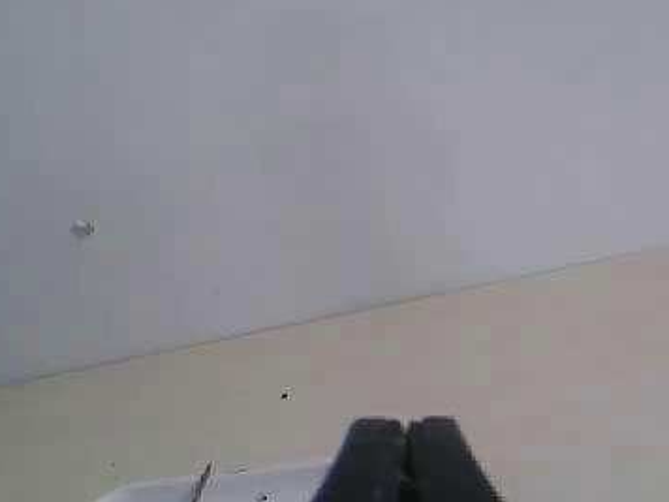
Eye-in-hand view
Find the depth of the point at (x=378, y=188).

Estimated at 74.6 cm.

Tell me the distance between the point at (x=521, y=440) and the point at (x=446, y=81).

They're about 29.7 cm apart.

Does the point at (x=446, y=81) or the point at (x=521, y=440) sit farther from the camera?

The point at (x=446, y=81) is deeper.

